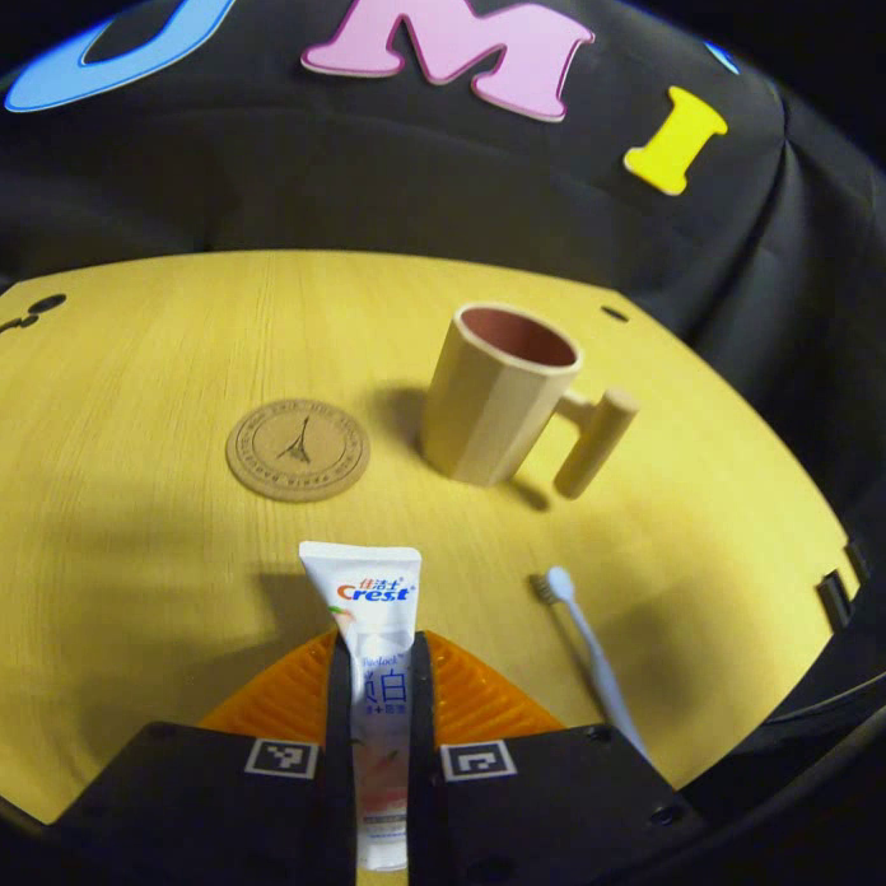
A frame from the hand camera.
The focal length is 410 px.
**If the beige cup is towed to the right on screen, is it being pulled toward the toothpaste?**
no

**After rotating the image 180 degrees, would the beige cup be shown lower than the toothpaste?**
yes

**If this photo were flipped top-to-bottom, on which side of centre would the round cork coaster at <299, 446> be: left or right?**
left

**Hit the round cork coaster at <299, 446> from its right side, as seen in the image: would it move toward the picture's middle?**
no

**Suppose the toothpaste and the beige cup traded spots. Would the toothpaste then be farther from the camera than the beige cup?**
yes

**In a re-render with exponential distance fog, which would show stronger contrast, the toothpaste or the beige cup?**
the toothpaste

